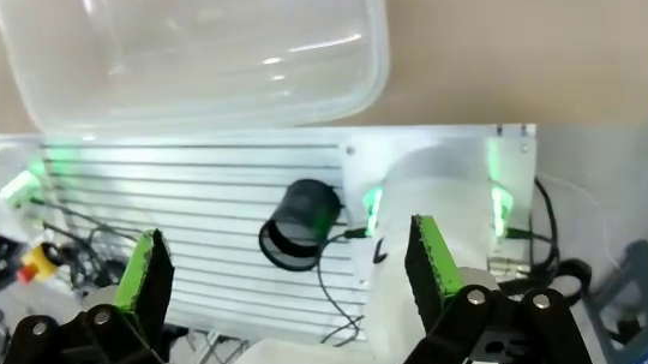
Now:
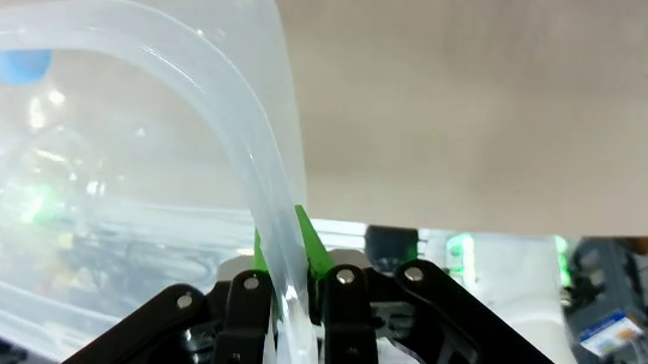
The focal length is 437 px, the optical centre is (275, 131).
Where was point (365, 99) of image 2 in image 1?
out of view
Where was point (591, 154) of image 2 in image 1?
[403, 2]
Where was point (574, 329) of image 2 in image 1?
out of view
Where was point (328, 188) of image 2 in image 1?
[167, 87]
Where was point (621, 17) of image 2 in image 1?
out of view
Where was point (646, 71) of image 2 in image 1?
out of view
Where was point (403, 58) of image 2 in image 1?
out of view
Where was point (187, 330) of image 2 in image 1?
on the gripper
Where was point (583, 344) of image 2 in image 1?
out of view
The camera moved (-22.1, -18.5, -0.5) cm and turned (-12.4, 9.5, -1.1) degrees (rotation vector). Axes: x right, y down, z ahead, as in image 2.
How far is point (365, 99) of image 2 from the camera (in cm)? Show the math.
Same point in image 1: out of view, so can't triangulate
Estimated depth: about 33.0 cm
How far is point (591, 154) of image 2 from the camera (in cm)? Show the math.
Same point in image 1: (403, 2)
Lens distortion: too large to triangulate
Estimated depth: about 30.6 cm
